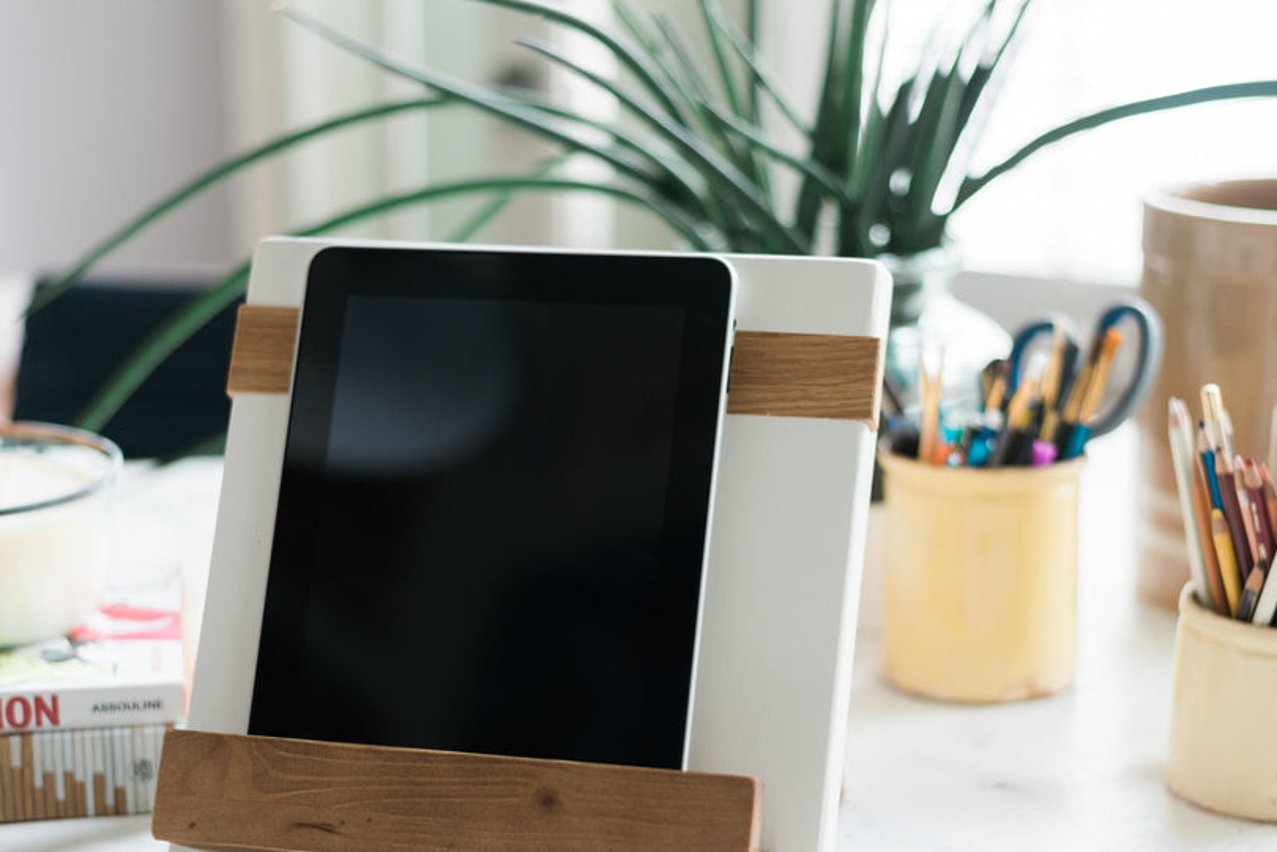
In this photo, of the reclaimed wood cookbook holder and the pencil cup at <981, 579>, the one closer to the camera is the reclaimed wood cookbook holder.
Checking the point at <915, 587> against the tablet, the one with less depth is the tablet.
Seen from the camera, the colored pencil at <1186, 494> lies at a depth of 1.23 m.
